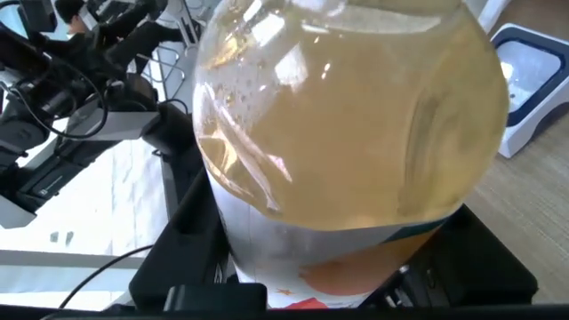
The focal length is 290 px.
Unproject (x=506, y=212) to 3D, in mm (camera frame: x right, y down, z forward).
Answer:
(253, 61, 328)

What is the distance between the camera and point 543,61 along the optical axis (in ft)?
0.96

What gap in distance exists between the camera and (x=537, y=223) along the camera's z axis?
1.008ft

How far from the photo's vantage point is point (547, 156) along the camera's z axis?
0.32 m

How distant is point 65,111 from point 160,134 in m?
0.14

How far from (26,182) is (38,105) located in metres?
0.15

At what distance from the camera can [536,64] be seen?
0.30 m

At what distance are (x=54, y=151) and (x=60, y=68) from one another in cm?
13.6

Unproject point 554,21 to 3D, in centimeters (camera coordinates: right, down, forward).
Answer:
(32.7, -16.5, 35.1)

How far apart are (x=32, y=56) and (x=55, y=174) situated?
18.7 cm

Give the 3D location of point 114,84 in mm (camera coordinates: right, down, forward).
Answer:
(-243, -107, 414)

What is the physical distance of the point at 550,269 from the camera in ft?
0.95

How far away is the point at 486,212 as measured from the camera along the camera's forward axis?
341 millimetres

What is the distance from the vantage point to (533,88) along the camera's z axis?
0.29 metres

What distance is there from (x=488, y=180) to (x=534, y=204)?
0.05m

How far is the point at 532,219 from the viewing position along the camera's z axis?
1.023 feet

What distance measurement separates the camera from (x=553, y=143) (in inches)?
12.52
